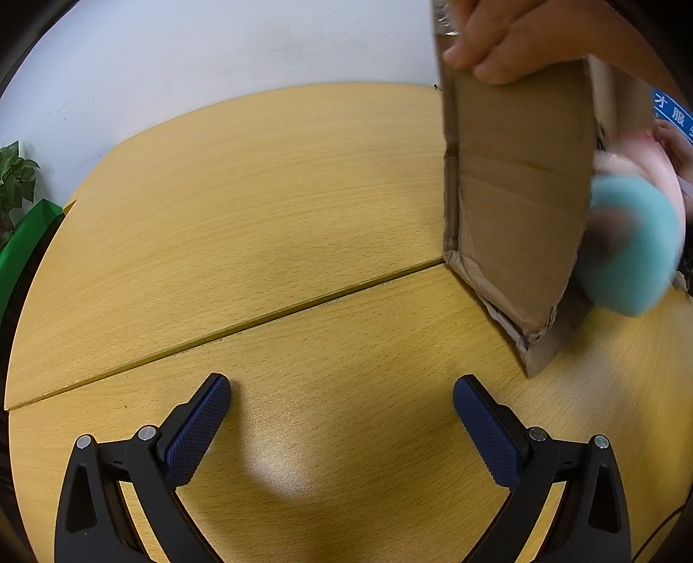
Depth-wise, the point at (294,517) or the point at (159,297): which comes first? the point at (294,517)
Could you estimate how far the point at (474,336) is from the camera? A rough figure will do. 13 cm
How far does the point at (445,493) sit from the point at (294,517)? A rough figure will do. 6 cm
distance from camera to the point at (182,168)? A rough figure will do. 25 cm
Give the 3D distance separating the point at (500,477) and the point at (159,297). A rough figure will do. 19 cm
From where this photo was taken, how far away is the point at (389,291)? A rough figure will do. 14 cm
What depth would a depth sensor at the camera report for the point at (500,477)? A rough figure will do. 6 cm
